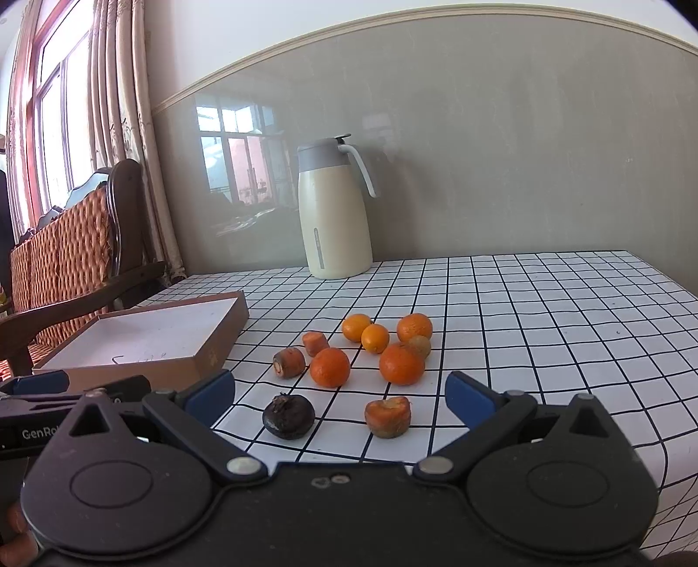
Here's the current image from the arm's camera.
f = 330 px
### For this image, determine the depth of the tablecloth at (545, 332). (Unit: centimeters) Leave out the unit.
31.8

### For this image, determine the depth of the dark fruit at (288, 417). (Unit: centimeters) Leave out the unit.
24.1

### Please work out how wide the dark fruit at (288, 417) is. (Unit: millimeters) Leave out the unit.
39

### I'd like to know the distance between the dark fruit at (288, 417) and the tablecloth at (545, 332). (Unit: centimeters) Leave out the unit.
29.0

